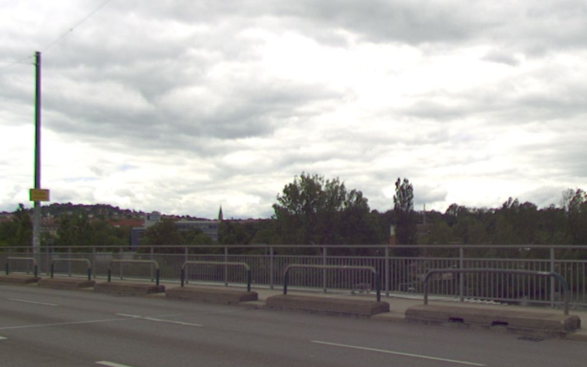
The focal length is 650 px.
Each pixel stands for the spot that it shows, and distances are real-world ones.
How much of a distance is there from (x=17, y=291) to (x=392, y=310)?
44.3ft

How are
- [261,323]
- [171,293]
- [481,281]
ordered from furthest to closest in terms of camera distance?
[171,293], [481,281], [261,323]

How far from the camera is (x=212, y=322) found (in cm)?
1211

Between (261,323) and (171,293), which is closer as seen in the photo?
(261,323)

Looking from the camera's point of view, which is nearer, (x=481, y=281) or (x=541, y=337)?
(x=541, y=337)

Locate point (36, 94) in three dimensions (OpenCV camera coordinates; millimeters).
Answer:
(-12752, -4275, 34607)

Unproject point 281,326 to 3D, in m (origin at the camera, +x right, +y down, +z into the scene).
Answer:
(-0.18, 2.48, 11.50)

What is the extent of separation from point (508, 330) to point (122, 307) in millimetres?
9001

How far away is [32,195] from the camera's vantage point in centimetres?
3391

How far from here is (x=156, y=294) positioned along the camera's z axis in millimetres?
18744

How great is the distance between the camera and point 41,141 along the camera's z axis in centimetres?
3471

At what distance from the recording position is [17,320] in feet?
41.0

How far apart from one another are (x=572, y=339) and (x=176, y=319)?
728cm

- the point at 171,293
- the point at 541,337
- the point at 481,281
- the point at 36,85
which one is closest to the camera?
the point at 541,337

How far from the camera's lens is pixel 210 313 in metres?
13.9

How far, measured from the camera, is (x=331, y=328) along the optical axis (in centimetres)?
1115

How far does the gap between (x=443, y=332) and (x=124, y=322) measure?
5.91 m

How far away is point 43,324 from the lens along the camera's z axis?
38.8 feet

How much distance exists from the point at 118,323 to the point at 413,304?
20.3 ft

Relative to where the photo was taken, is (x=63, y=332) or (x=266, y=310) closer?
(x=63, y=332)

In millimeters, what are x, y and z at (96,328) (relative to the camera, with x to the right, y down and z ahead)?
(-3206, 2346, 11000)

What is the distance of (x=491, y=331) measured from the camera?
1058cm

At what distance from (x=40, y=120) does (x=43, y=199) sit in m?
3.88
